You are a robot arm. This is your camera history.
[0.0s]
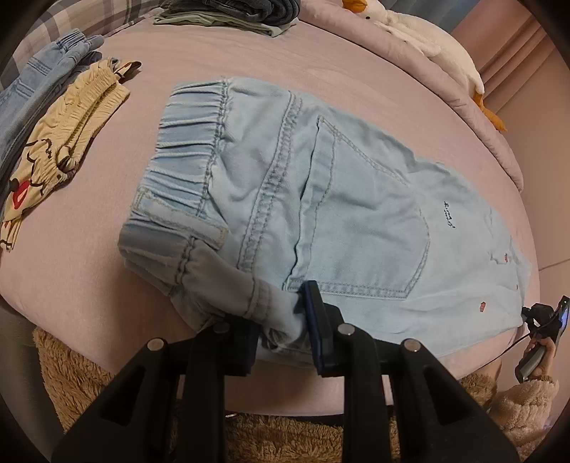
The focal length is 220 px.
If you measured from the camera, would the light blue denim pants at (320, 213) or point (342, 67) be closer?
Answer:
the light blue denim pants at (320, 213)
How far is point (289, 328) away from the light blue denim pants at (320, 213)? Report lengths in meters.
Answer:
~0.068 m
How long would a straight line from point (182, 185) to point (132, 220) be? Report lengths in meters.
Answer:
~0.027 m
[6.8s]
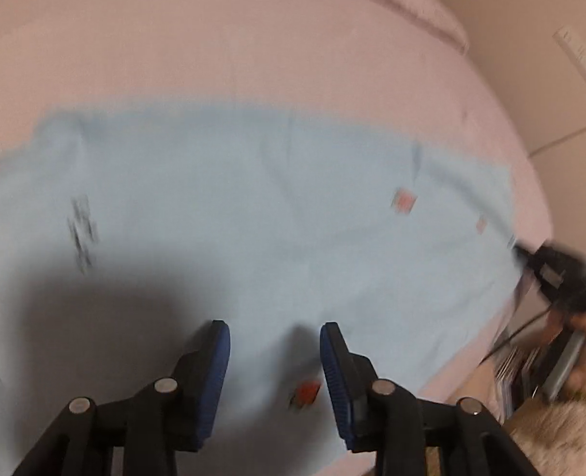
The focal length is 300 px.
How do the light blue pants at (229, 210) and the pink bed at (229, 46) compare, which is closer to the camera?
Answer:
the light blue pants
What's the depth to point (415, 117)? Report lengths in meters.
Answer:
~0.269 m
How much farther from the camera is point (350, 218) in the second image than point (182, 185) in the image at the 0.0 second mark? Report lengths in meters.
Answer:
0.080 m
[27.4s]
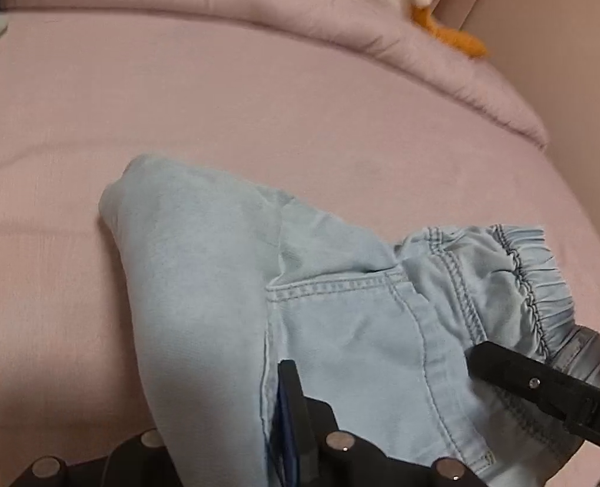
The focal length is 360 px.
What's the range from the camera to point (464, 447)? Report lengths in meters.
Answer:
~0.149 m
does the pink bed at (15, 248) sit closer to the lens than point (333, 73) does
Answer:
yes
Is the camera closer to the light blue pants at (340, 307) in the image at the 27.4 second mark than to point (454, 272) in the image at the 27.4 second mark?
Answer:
yes
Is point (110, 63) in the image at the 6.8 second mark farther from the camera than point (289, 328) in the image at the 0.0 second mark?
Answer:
yes
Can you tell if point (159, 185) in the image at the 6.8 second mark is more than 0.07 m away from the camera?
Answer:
yes
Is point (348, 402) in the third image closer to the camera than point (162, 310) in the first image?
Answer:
no
